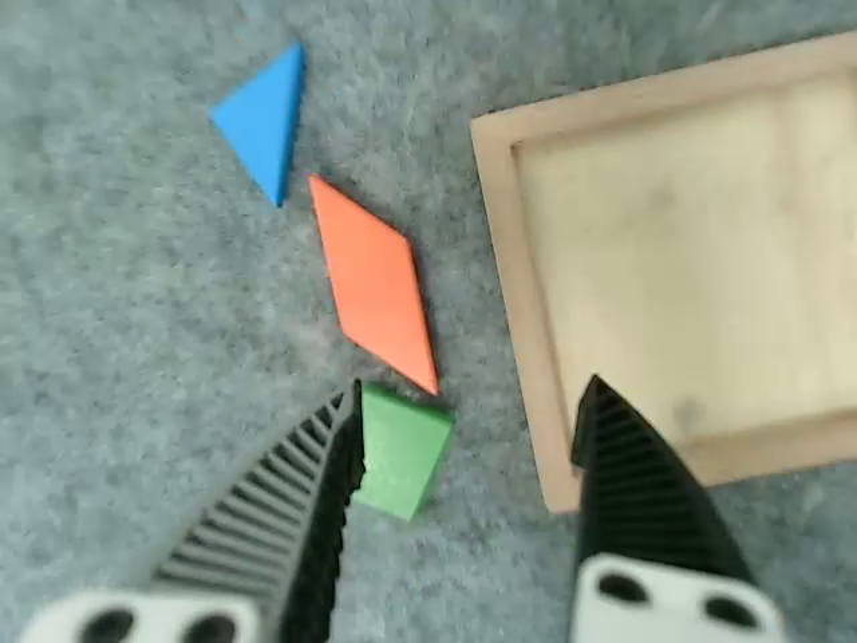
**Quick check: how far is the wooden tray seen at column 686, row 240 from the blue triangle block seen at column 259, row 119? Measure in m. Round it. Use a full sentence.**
Going straight from the wooden tray seen at column 686, row 240 to the blue triangle block seen at column 259, row 119 covers 0.13 metres.

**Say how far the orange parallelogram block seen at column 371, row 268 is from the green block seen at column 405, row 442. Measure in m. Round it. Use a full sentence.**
The actual distance between the orange parallelogram block seen at column 371, row 268 and the green block seen at column 405, row 442 is close to 0.05 metres.

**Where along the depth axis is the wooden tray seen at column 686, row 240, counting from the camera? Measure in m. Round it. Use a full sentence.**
The photo places the wooden tray seen at column 686, row 240 at a depth of 0.18 metres.

